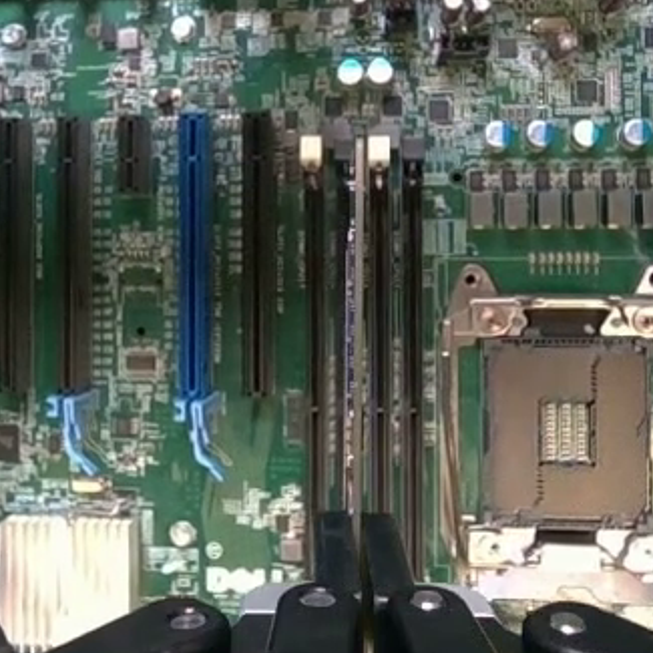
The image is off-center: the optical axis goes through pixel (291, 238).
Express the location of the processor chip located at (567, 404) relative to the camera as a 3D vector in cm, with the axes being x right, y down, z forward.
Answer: 8.6, 5.2, 24.6
